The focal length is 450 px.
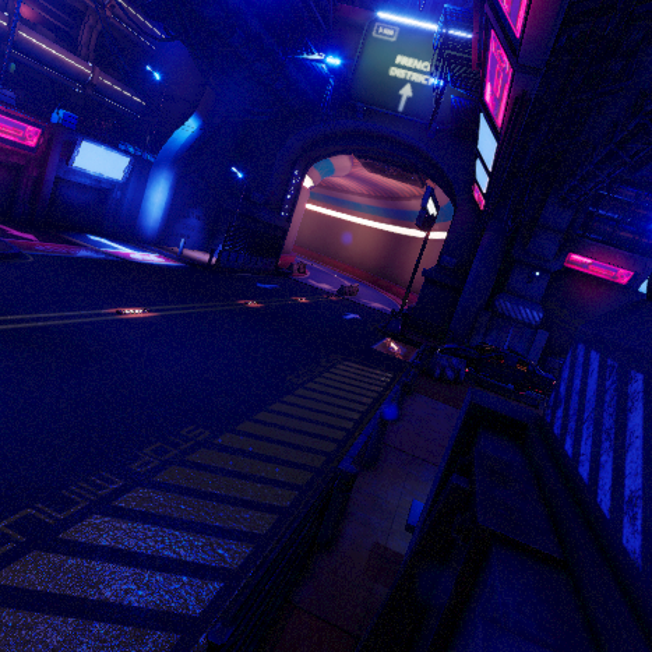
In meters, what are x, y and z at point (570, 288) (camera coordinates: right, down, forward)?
(15.82, -2.46, 27.45)

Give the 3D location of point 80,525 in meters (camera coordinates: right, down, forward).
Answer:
(-2.70, 2.20, 5.31)

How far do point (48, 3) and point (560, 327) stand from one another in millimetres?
35409

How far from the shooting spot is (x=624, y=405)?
2.33m

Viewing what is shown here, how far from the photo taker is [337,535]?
19.9 ft

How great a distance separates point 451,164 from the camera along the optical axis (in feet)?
92.2

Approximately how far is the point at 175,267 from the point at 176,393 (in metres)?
15.9

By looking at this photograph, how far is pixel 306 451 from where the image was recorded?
28.0ft

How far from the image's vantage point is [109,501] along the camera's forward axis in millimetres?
5797

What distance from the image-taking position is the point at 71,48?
27.4 metres

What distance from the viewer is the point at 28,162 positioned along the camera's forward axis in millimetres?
21733

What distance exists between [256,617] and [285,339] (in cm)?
1271

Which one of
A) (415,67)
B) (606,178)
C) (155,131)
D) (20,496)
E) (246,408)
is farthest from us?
(155,131)

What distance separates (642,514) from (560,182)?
2508 cm

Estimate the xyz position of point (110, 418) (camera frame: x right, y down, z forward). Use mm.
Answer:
(-3460, 1483, 7689)

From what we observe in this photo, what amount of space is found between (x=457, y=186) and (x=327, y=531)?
2668 cm

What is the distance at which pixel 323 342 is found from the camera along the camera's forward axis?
58.2ft

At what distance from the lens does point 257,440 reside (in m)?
8.41

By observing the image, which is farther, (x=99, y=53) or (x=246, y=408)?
(x=99, y=53)

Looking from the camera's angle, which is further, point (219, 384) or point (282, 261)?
point (282, 261)

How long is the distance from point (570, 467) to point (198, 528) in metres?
4.60

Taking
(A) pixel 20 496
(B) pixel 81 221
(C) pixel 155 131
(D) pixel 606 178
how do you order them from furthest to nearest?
1. (C) pixel 155 131
2. (B) pixel 81 221
3. (D) pixel 606 178
4. (A) pixel 20 496

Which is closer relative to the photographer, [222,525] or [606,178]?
[222,525]
